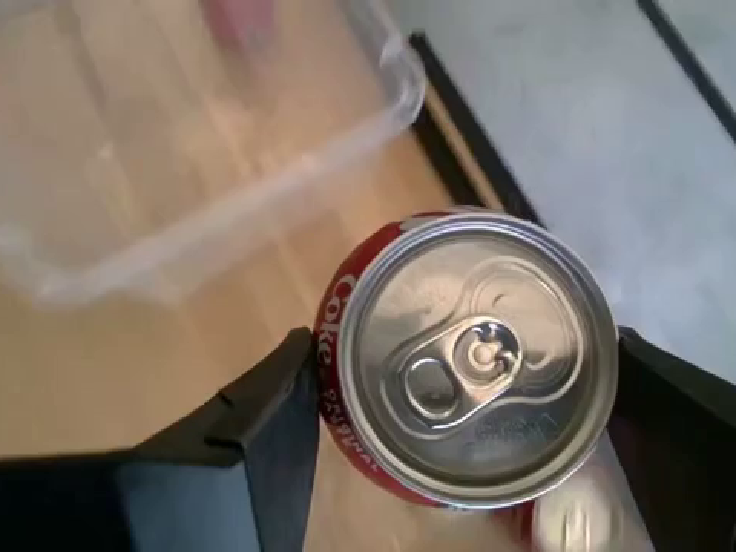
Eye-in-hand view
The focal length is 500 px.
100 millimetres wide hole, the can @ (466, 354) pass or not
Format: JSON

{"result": true}

